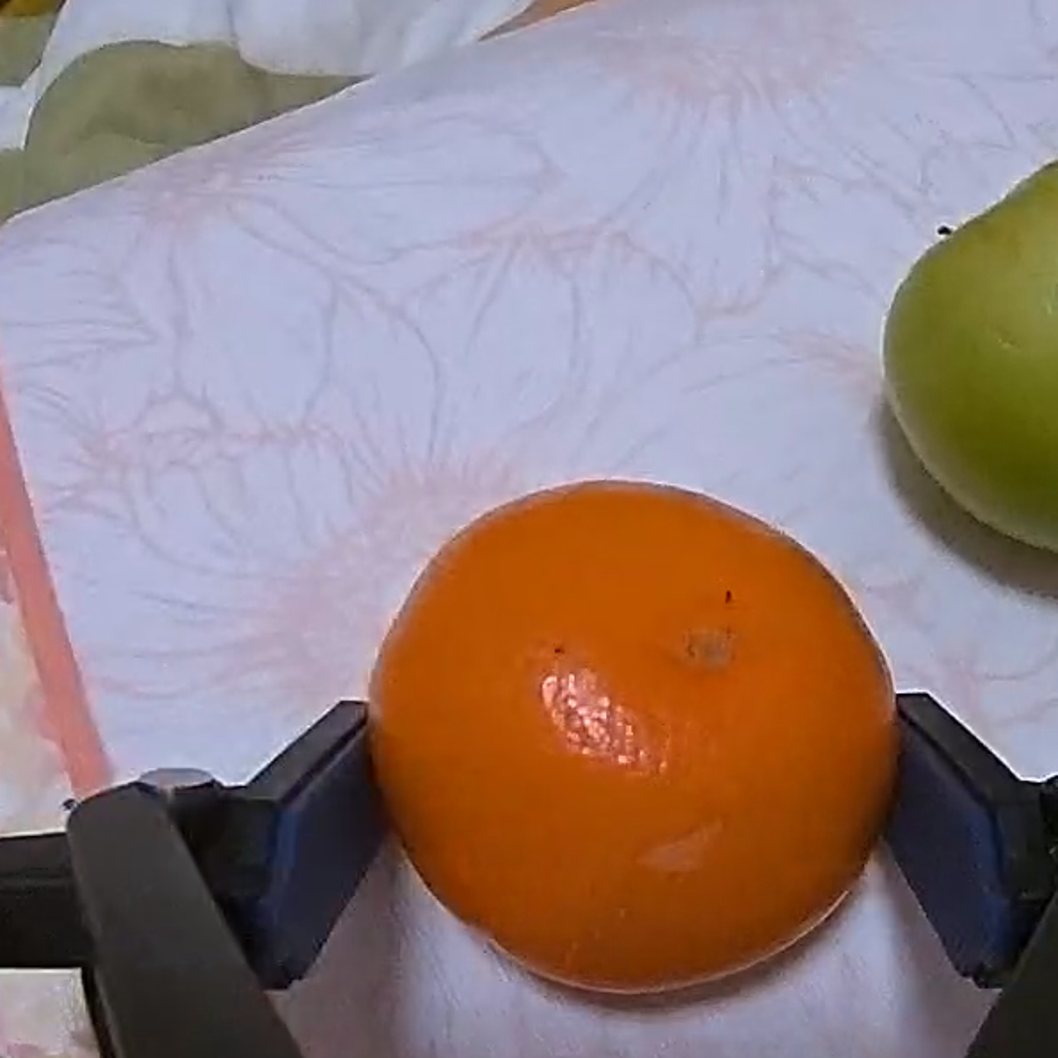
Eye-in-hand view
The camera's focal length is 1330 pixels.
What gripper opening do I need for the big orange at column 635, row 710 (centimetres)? around 5.4 cm
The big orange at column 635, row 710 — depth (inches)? around 4.8 in
